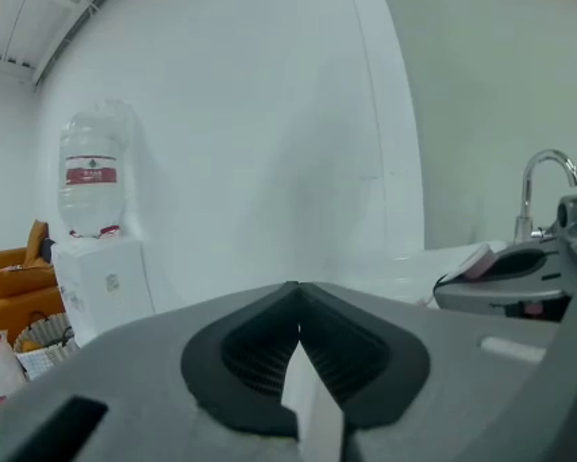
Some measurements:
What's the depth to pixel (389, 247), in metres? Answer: 0.468 m.
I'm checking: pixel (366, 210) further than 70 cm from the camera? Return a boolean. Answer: False
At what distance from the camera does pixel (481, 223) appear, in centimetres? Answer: 53.7 cm.
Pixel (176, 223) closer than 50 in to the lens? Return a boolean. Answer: True
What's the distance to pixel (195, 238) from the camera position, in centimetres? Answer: 65.1 cm.
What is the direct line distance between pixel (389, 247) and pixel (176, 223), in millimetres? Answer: 666 mm.
